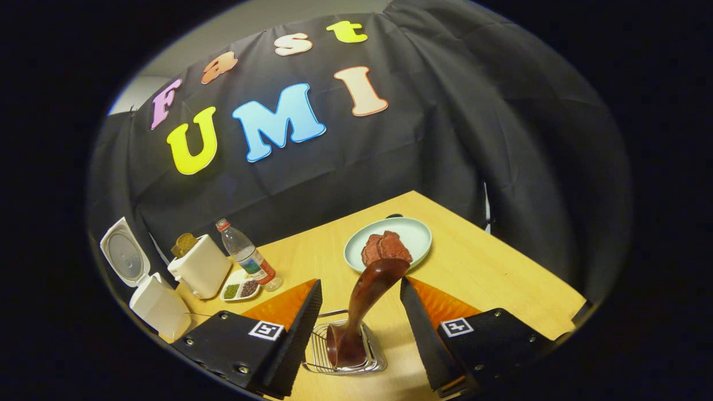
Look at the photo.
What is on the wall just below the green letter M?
The letter M is blue, with only black cloth below it.
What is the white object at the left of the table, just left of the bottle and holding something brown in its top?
It looks like a white toaster with bread sticking out of it.
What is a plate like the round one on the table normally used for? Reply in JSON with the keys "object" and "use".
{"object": "plate", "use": "holding and serving food"}
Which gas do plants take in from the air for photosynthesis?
Carbon dioxide
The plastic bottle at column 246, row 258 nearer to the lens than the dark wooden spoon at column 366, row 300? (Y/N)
N.
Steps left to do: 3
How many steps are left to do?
3 steps
